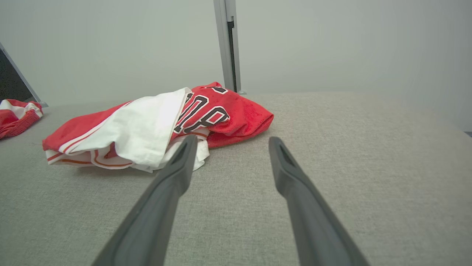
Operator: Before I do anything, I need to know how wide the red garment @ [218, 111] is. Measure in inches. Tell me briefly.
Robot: Best guess: 4.2 inches.
